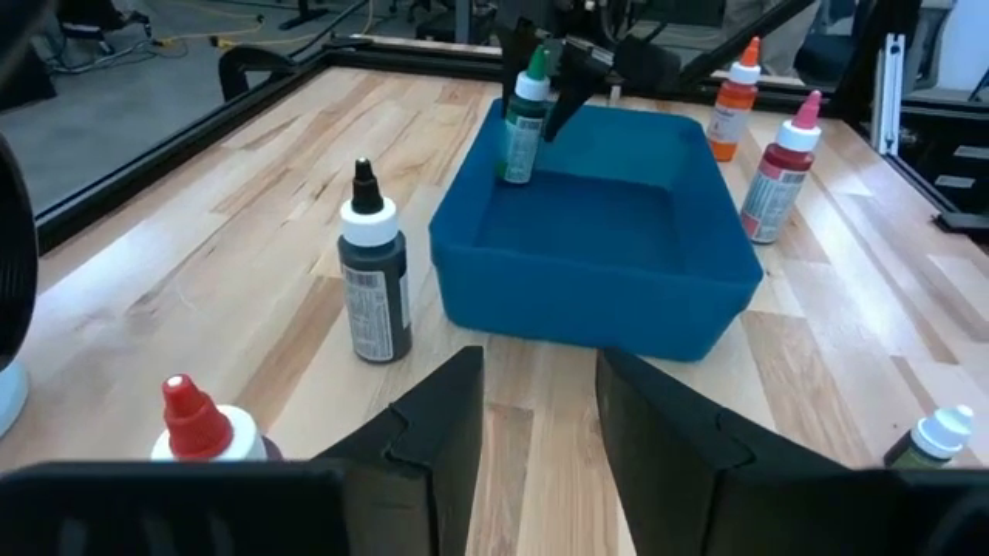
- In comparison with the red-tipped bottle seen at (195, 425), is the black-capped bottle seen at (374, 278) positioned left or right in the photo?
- Right
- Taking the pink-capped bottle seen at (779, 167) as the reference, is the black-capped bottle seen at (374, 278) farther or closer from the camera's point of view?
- Closer
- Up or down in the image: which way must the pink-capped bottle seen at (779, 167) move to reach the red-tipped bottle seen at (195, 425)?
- Down
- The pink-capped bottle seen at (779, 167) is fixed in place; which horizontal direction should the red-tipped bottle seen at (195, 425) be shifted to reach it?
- Right
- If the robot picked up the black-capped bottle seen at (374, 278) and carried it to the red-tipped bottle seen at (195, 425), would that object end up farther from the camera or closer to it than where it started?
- Closer
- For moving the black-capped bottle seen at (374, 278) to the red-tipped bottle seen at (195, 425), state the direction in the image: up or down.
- Down
